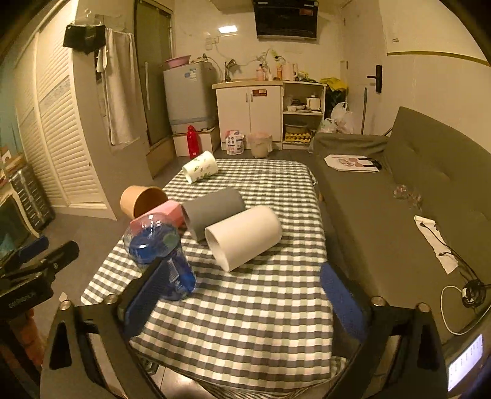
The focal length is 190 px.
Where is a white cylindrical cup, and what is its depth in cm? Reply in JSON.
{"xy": [237, 238], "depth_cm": 24.6}
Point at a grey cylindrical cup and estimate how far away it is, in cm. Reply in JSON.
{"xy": [202, 212], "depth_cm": 29.5}
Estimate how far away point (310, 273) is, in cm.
25.4
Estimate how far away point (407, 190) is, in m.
0.667
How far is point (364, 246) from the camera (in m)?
0.533
